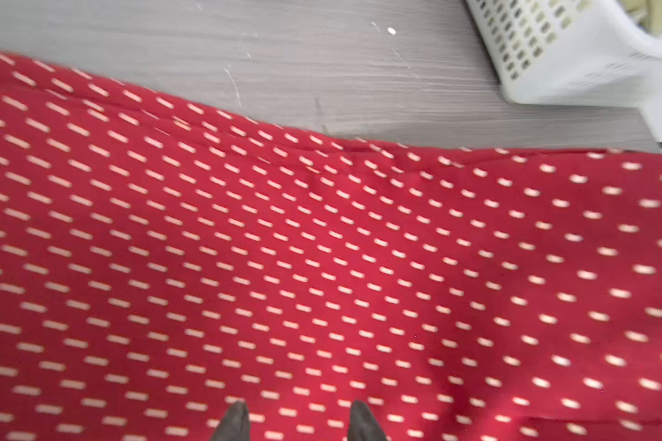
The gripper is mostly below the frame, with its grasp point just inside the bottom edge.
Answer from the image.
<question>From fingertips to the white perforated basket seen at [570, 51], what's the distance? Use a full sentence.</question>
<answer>The white perforated basket seen at [570, 51] is located 342 millimeters from the end effector's fingertips.</answer>
